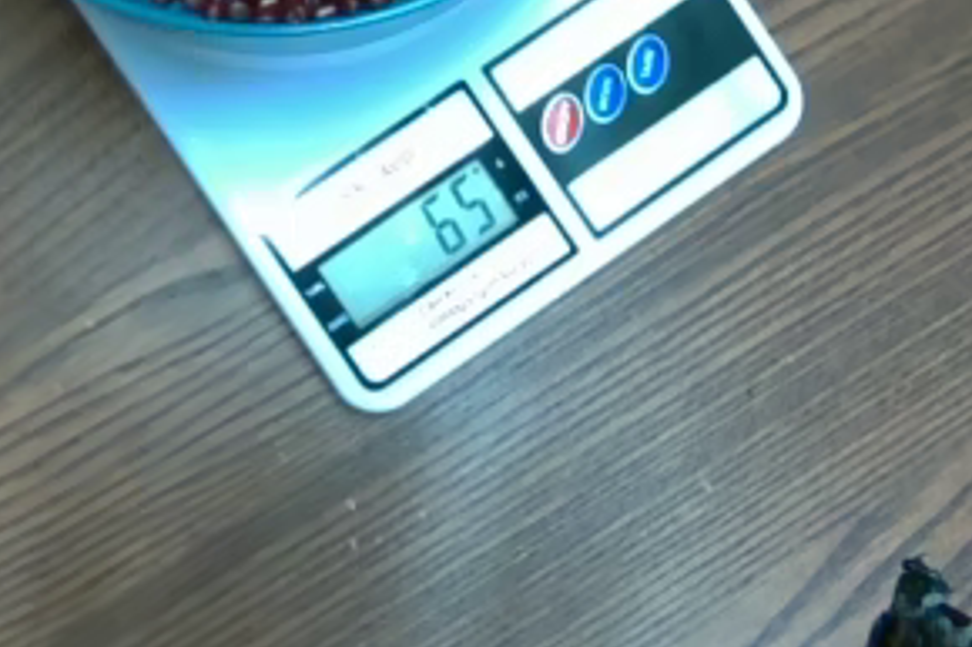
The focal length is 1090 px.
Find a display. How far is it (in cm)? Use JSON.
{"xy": [457, 219], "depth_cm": 29.0}
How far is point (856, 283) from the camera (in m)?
0.31
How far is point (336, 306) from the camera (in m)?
0.29
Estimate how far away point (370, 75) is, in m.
0.29
